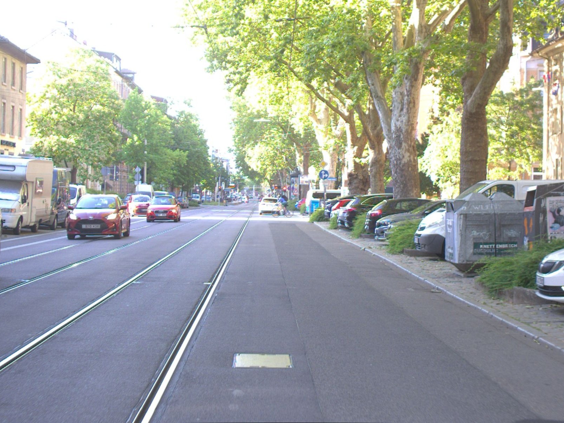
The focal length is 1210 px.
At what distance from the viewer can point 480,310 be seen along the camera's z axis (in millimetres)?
17189

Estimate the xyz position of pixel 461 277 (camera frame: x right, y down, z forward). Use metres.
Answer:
(3.39, 1.24, 22.80)

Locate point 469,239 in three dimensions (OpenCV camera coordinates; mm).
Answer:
(3625, 530, 23340)

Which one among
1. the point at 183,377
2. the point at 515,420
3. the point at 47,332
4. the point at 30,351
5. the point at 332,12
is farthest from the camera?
the point at 332,12

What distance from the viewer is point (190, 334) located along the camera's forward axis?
12.9 metres

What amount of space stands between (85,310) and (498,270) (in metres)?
7.43

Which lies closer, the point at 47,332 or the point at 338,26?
the point at 47,332

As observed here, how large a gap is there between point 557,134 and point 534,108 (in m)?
4.33

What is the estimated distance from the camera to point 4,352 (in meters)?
11.3

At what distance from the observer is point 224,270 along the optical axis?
76.8ft

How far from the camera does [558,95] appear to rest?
71774mm

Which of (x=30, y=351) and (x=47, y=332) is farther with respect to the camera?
(x=47, y=332)

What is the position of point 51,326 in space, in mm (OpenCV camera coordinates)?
(-2535, 1260, 13291)

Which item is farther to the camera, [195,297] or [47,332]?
[195,297]

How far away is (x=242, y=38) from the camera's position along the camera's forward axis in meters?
58.1

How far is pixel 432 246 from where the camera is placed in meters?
28.8

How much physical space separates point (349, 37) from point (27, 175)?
13183 millimetres

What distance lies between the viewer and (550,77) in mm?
76658

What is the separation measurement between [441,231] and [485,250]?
205 inches

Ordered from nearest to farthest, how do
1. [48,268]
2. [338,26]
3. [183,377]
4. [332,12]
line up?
[183,377]
[48,268]
[338,26]
[332,12]

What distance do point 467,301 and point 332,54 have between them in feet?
124

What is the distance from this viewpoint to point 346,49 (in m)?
50.3

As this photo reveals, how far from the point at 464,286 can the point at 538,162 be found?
56.8 m
